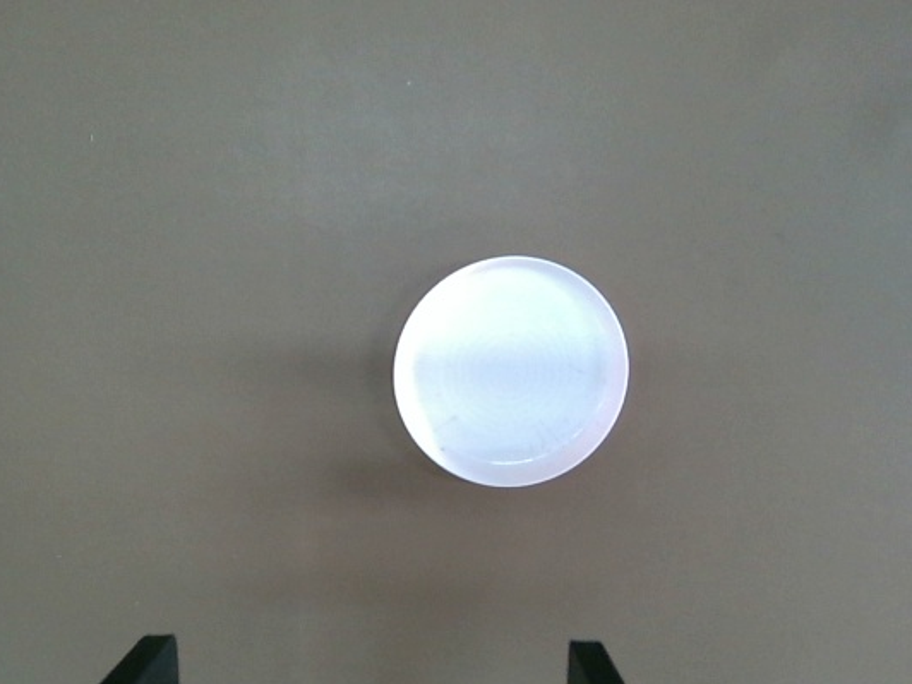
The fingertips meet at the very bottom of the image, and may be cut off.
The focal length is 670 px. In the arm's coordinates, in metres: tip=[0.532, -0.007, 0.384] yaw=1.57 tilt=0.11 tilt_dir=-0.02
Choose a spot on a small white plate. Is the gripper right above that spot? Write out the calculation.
Small white plate: pixel (511, 352)
Where the gripper would land: (405, 382)
Gap right in the picture ≈ 0.086 m
Gap up in the picture ≈ 0.023 m
Picture right, in the arm's axes = (cos(yaw), sin(yaw)) = (cos(1.57), sin(1.57)) = (0.001, 1.000)
Picture up, in the arm's axes = (-sin(yaw), cos(yaw)) = (-1.000, 0.001)
Move = gap right × picture right + gap up × picture up = 0.086 × (0.001, 1.000) + 0.023 × (-1.000, 0.001) = (-0.023, 0.086) m
New position = tip + move = (0.532, -0.007) + (-0.023, 0.086) = (0.509, 0.079) m
Distance to move = √((-0.023)² + 0.086²) = 0.089 m
Lined up (within 0.02 m)? 0.089 ≥ 0.02, so no
